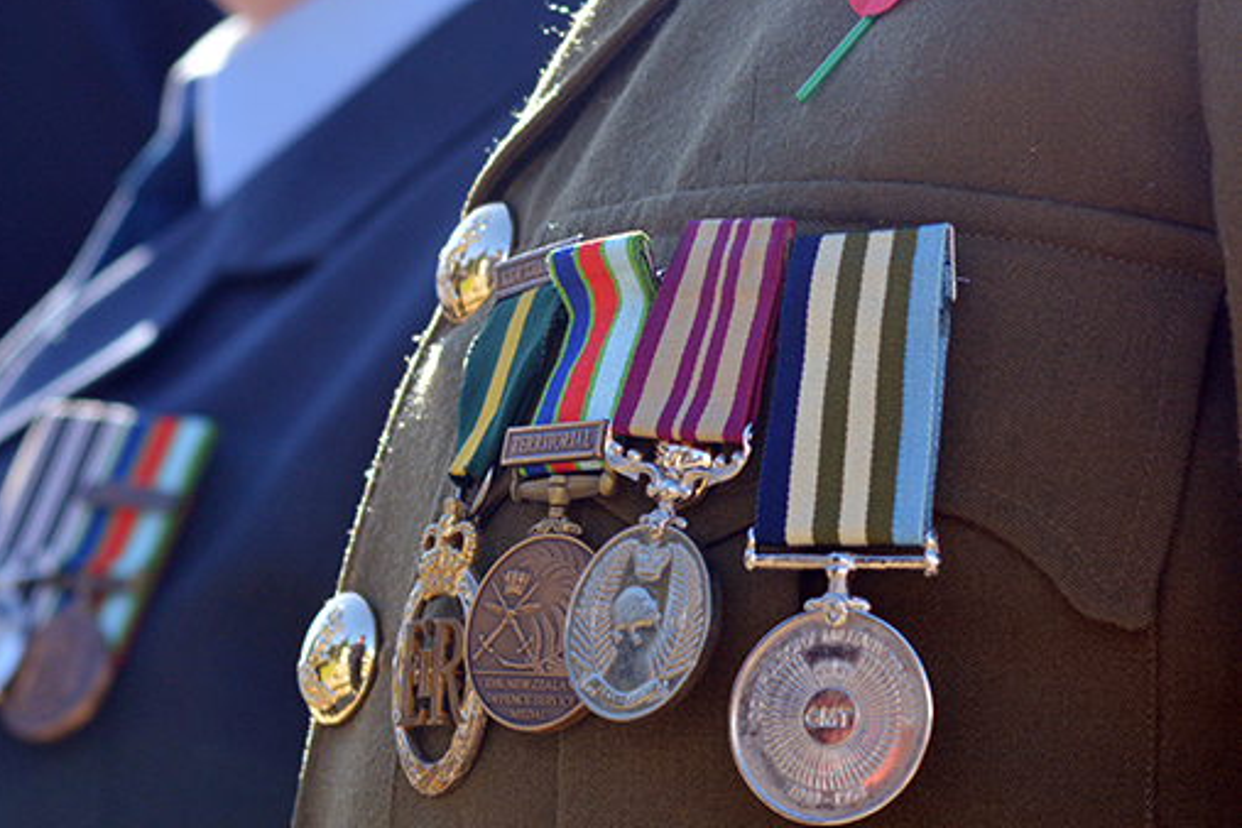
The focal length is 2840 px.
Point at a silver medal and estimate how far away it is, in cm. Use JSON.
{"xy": [831, 716], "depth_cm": 47.7}
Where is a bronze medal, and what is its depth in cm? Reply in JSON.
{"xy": [437, 660], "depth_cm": 55.2}
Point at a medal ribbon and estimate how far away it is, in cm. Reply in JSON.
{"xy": [858, 390], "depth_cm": 49.4}
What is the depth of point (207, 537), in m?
0.798
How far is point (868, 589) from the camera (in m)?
0.490
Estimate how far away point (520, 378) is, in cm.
55.3
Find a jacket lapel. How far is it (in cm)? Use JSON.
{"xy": [297, 180], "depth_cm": 88.9}
